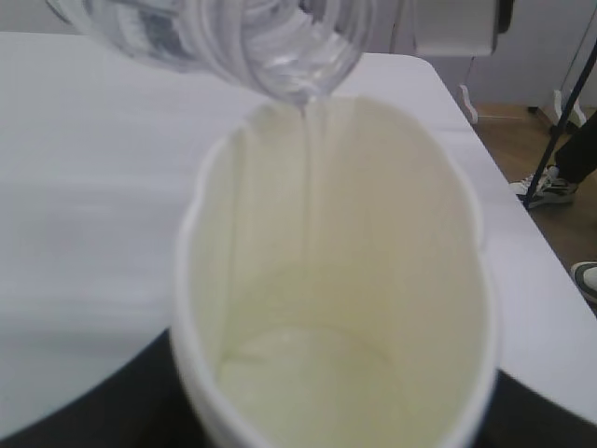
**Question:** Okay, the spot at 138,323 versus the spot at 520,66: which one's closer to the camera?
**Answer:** the spot at 138,323

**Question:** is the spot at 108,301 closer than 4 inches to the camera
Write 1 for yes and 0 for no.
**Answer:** 0

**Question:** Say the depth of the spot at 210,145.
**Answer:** 12.6 inches

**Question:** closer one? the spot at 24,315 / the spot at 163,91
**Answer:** the spot at 24,315

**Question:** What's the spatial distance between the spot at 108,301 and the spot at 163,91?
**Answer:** 8.6 inches

